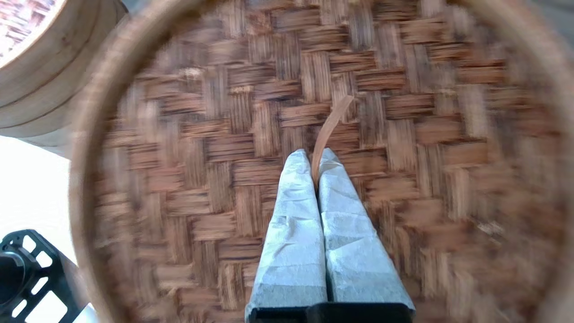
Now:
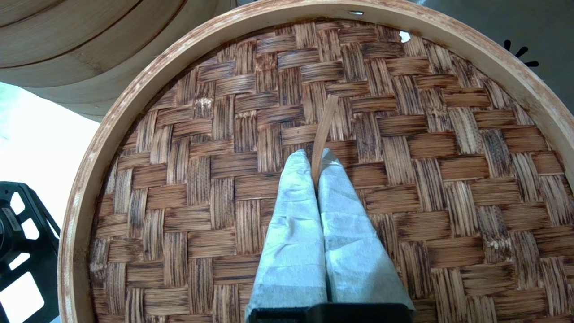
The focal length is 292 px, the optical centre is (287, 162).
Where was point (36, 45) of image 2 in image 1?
[44, 111]
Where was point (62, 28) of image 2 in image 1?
[59, 97]
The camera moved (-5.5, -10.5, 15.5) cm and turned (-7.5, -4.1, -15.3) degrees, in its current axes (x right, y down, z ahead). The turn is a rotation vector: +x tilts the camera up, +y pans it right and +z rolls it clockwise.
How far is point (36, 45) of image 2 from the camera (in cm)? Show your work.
In image 1: (44, 111)
Lens distortion: small
Corrected for the turn = (44, 111) rotated by (7.5, 4.1, 15.3) degrees = (94, 15)
Parallax in x = 94 - 36 = 58 px
Pixels from centre = 94 - 287 = -193 px
Depth = (focal length · move right - pixels from centre · move ahead) / parallax = (292 · (-5.5) - (-193) · 15.5) / 58 = (-1606 - (-2991.5)) / 58 = 1385.5 / 58 = 23.9 cm
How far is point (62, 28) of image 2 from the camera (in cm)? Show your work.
In image 1: (59, 97)
Lens distortion: small
Corrected for the turn = (59, 97) rotated by (7.5, 4.1, 15.3) degrees = (110, 4)
Parallax in x = 110 - 62 = 48 px
Pixels from centre = 110 - 287 = -177 px
Depth = (focal length · move right - pixels from centre · move ahead) / parallax = (292 · (-5.5) - (-177) · 15.5) / 48 = (-1606 - (-2743.5)) / 48 = 1137.5 / 48 = 23.7 cm
